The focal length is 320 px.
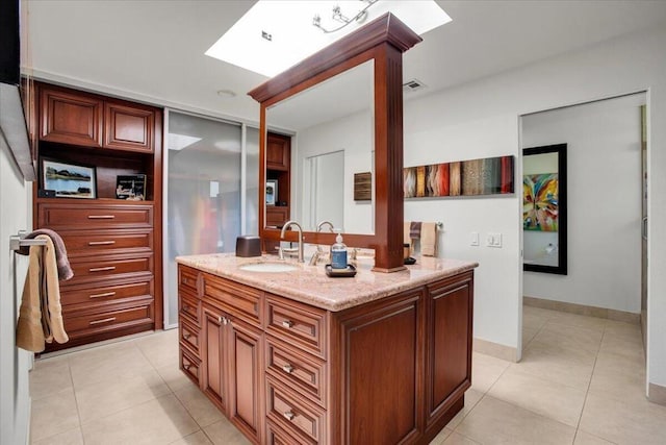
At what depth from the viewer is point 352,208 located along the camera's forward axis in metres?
2.23

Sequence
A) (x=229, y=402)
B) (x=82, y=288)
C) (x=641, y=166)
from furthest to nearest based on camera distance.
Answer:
(x=641, y=166) → (x=82, y=288) → (x=229, y=402)

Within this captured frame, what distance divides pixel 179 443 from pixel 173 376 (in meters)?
0.83

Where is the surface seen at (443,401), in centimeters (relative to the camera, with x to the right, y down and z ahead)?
(61, 99, 178)

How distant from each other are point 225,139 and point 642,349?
184 inches

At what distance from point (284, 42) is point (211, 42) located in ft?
2.00

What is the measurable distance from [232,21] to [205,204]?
2.14 metres

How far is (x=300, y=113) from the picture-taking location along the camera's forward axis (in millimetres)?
2623

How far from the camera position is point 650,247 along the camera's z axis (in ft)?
6.75

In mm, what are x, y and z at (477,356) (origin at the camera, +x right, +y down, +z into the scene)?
(1262, 1175, 2805)

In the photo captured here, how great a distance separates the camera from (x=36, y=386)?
2.30m

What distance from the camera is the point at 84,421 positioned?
192cm

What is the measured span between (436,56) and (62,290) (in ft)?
12.1

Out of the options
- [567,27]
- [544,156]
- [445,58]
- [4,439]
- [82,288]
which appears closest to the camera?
[4,439]

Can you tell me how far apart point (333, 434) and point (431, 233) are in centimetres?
218

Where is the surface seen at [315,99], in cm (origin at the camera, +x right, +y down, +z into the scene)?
(-13, -92, 240)

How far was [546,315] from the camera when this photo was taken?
12.9ft

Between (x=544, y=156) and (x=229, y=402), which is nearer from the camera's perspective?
(x=229, y=402)

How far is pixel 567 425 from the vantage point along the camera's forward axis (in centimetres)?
186

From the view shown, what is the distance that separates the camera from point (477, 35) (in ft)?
7.08

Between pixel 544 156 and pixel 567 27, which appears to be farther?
pixel 544 156

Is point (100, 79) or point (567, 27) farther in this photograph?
point (100, 79)

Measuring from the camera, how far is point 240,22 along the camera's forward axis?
2.36m
